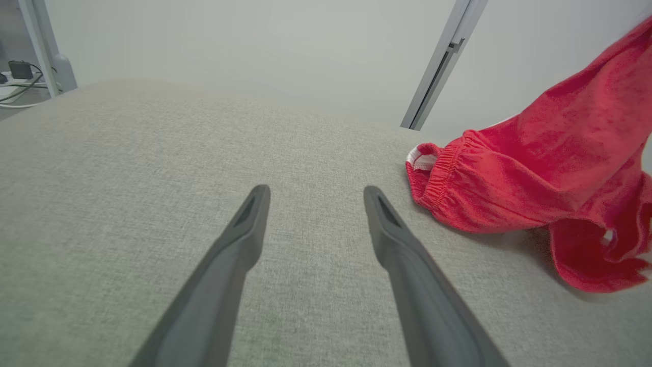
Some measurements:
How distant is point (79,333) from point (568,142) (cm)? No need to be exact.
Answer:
34 centimeters
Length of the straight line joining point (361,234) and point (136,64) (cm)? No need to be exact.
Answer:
79 centimeters
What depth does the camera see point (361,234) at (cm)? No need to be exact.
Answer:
20 centimeters
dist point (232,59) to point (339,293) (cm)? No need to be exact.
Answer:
67 centimeters
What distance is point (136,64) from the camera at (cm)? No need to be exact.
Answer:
66 centimeters
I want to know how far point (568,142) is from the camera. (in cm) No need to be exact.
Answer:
19 centimeters
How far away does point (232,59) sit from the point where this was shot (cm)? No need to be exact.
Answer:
65 centimeters
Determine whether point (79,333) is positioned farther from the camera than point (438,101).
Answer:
no
